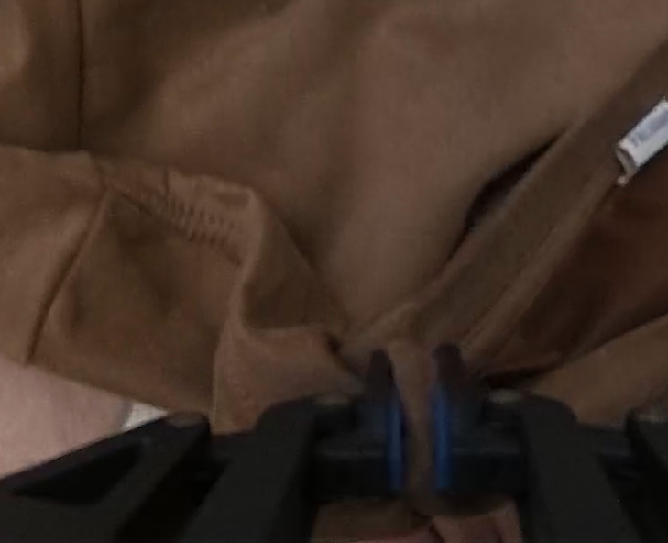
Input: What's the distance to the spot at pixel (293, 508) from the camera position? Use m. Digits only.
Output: 0.082
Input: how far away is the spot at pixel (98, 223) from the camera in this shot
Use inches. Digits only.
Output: 6.9
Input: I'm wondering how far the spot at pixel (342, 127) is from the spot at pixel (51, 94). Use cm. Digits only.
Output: 8.2
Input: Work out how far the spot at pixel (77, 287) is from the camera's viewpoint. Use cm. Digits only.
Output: 17.4
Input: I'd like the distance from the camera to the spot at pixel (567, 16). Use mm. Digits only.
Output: 187
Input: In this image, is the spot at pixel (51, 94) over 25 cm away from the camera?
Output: No
